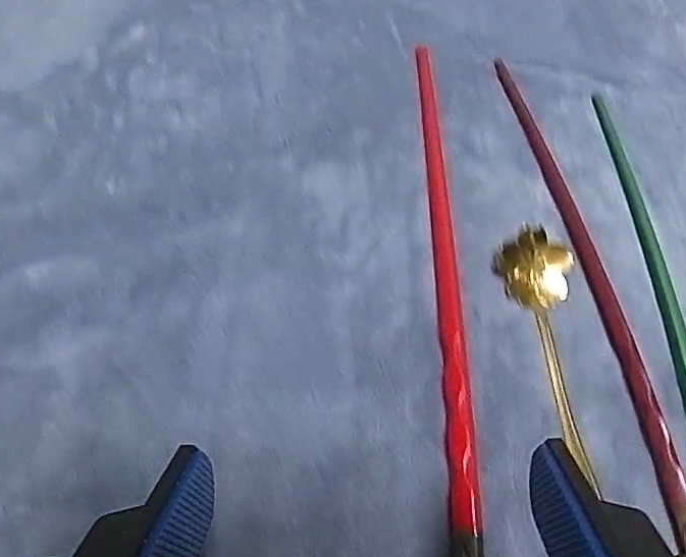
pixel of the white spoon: White spoon not visible.
